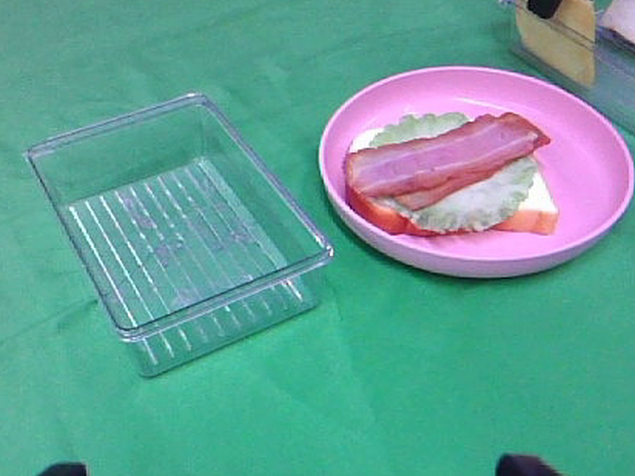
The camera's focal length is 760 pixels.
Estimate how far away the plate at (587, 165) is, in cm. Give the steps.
Actual span ~ 20.7 cm
Opposite edges: (321, 171), (634, 171)
Span in pixels = 634 - 321 = 313 px
Depth = focal length * actual span / span in pixels = 760 * 20.7 / 313 = 50.3 cm
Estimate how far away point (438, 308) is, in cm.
47.3
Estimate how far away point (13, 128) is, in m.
0.607
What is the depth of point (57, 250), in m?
0.515
